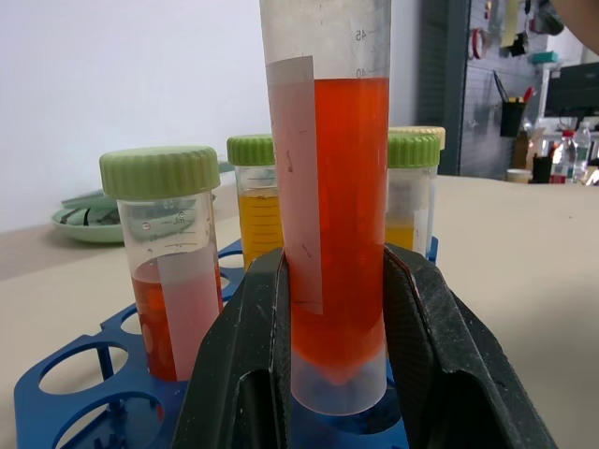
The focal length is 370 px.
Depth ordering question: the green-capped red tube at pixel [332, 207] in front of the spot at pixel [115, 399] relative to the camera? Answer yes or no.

yes

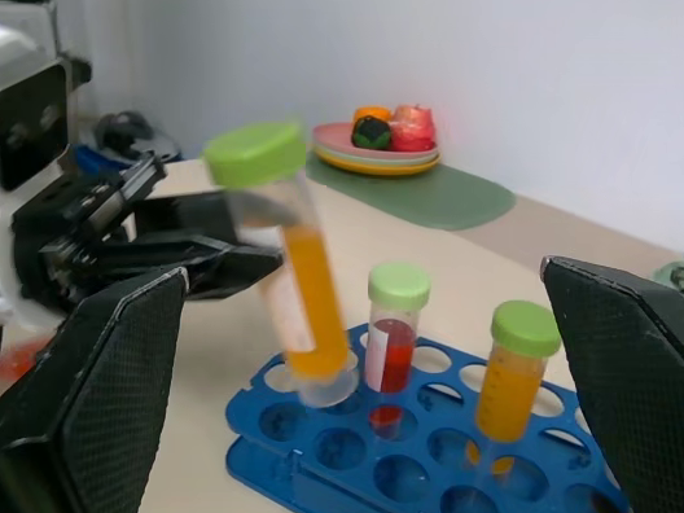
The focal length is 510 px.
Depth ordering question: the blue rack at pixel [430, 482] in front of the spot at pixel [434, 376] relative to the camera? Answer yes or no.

yes

